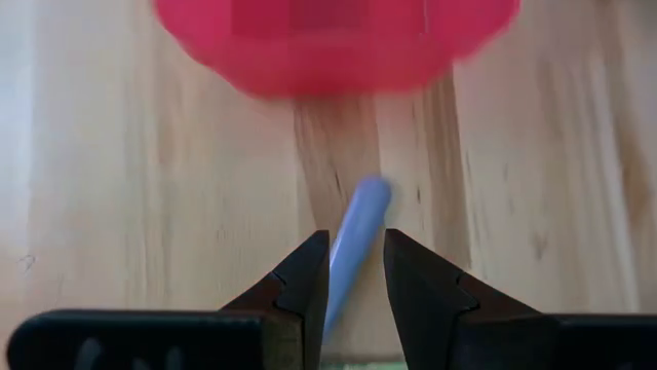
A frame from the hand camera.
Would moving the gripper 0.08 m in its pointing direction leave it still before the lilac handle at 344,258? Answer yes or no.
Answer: no
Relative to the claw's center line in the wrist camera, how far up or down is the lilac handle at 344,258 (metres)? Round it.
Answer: Target offset 0.03 m down.
